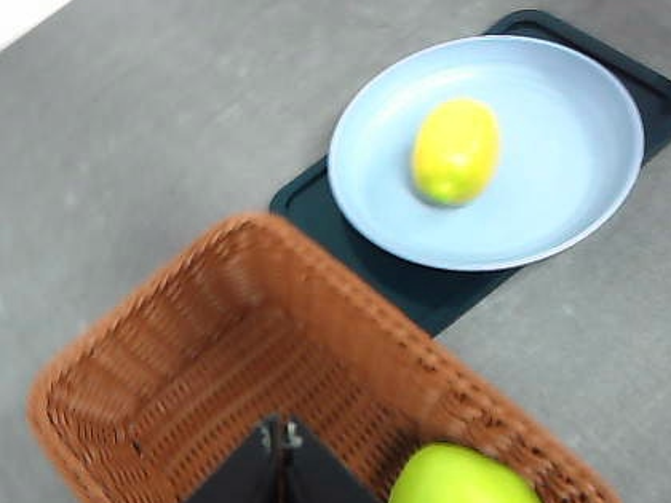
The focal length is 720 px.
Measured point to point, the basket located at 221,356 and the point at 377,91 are 23.1 cm apart.
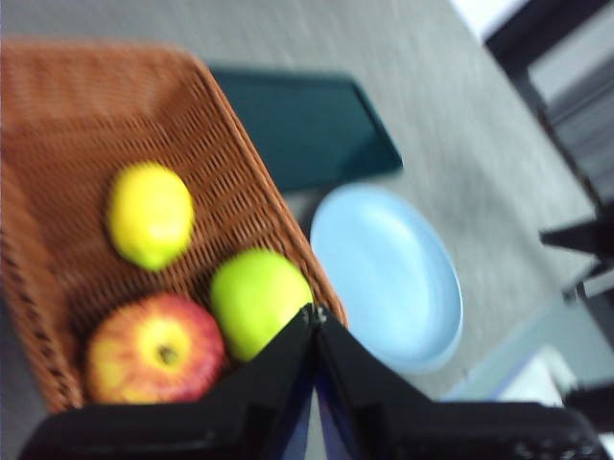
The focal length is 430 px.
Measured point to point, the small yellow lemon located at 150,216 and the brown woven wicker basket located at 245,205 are 9.1 cm apart.
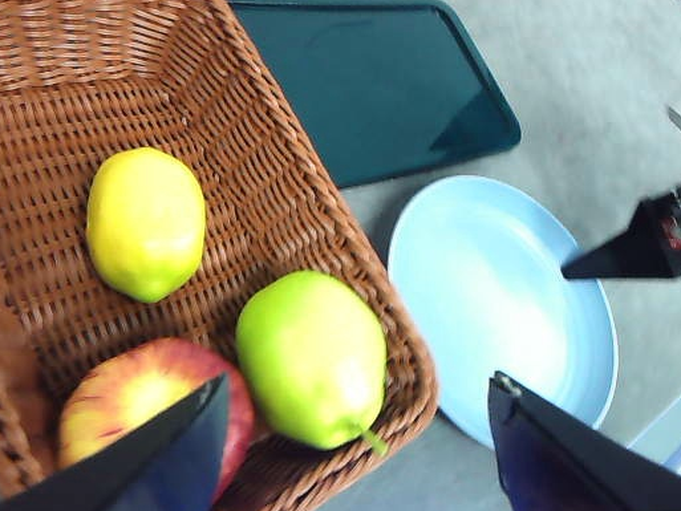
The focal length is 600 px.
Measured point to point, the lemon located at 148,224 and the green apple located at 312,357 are 9.7 cm apart.
